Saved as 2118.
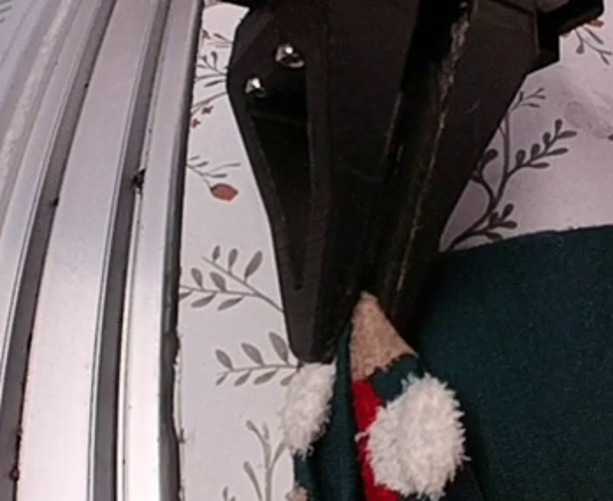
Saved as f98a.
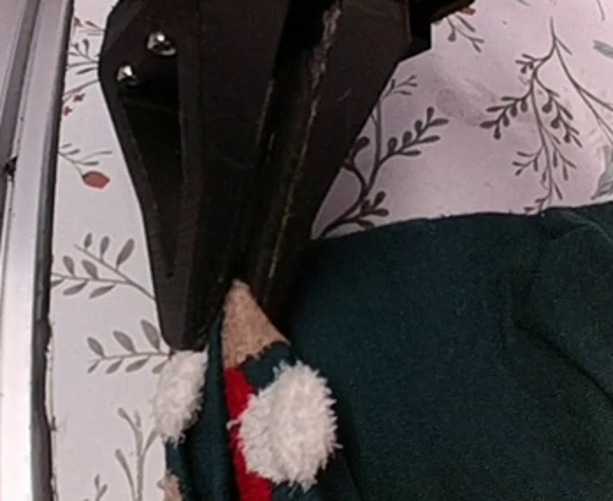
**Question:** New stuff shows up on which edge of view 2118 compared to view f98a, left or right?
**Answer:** Left.

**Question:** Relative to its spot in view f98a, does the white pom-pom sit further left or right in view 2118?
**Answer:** Right.

